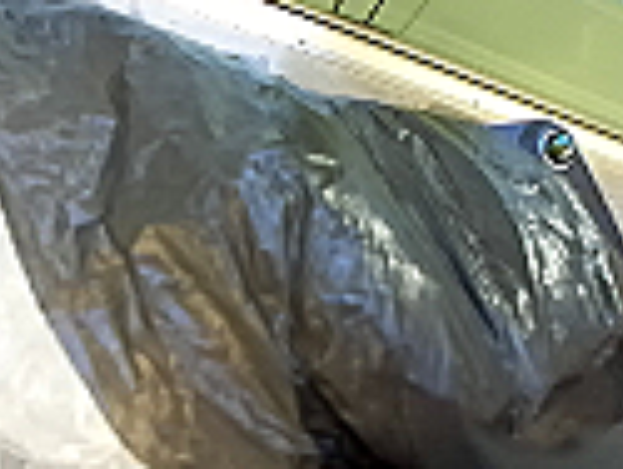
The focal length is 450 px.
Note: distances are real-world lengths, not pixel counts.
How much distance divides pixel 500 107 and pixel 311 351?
92.8 cm

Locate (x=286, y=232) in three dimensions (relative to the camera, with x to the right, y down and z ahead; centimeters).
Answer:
(-0.7, -0.1, 13.0)

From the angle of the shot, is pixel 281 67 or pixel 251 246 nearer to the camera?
pixel 251 246

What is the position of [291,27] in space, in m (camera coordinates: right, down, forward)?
(-0.036, -0.385, 0.841)

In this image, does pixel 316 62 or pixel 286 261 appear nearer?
pixel 286 261

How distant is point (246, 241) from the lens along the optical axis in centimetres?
13.3

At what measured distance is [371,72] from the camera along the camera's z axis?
878mm

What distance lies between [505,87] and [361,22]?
1.059ft

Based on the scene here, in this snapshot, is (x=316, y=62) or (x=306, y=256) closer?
(x=306, y=256)

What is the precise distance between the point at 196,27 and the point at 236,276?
31.74 inches

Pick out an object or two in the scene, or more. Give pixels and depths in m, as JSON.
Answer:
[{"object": "trash bag", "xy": [191, 251], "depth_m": 0.135}]

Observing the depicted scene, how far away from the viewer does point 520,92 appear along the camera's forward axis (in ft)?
2.990

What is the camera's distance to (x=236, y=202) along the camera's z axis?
13.7 centimetres

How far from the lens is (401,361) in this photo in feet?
0.416

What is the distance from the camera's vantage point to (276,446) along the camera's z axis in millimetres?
127

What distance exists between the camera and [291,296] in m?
0.131

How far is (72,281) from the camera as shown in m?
0.138
